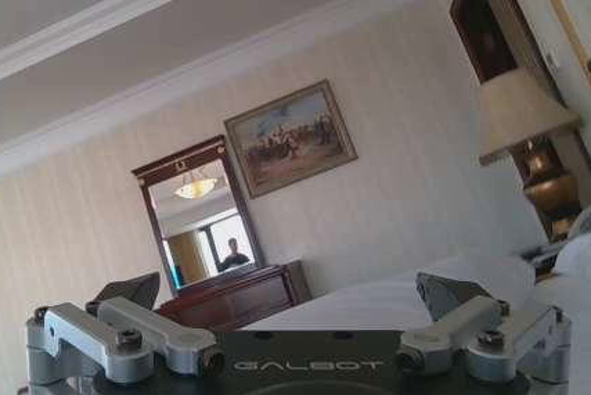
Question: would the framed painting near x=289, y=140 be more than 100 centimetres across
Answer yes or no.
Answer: No

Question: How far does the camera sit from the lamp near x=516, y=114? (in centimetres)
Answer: Its depth is about 219.6 centimetres.

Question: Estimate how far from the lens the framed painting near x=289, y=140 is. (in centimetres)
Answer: The framed painting near x=289, y=140 sits about 380.1 centimetres away.

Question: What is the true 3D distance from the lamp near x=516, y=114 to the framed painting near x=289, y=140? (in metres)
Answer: Best guess: 1.815 metres.

